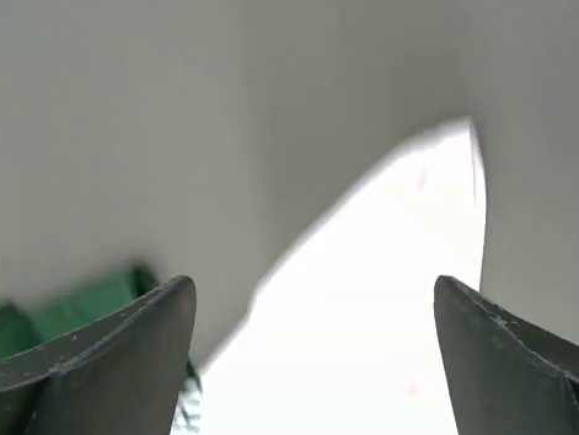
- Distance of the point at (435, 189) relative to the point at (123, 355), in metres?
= 0.214
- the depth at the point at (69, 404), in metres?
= 0.075
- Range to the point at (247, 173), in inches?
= 12.9
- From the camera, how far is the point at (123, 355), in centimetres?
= 9.4
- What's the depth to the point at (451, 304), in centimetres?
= 12.5
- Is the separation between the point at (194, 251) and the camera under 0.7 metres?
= yes
